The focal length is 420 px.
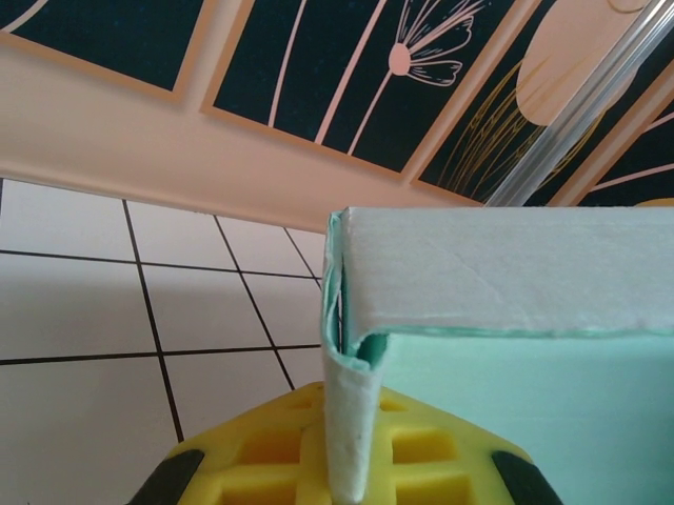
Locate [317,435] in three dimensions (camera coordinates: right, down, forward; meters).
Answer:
(-0.003, 0.030, 0.070)

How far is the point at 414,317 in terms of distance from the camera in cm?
5.2

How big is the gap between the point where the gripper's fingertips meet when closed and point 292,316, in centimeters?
32.9

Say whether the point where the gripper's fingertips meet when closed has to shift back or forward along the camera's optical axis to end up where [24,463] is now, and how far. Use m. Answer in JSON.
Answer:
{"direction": "forward", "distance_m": 0.118}

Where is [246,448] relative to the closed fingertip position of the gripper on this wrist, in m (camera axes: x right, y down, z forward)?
(-0.016, -0.002, -0.025)

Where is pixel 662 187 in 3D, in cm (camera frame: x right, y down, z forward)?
(50.2, -10.3, 63.1)

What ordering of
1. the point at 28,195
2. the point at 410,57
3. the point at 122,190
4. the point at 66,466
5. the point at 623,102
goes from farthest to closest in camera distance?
the point at 623,102 → the point at 410,57 → the point at 122,190 → the point at 28,195 → the point at 66,466

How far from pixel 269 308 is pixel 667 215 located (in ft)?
1.18

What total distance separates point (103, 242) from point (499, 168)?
651mm

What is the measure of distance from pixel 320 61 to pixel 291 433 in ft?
1.53

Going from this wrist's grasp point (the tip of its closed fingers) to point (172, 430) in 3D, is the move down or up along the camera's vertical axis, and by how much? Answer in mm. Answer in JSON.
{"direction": "down", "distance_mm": 78}

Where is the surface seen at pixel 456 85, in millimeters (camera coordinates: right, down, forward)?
(169, -236, 578)

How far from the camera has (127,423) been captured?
0.25 m

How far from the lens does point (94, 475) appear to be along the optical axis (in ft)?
0.73

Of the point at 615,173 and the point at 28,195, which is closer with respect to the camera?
the point at 28,195

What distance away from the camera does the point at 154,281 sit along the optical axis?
359 millimetres

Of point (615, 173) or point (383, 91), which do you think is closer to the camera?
point (383, 91)

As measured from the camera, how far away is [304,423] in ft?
0.23

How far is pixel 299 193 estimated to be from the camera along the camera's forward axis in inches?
22.65

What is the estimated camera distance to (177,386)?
0.955ft

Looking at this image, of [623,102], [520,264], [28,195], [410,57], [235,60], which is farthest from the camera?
[623,102]

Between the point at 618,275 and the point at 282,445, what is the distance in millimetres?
60

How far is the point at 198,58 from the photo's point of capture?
0.41 meters

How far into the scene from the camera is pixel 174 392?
286mm

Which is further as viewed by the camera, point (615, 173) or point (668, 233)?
point (615, 173)

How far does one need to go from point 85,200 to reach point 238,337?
0.656 ft

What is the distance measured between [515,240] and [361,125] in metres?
0.51
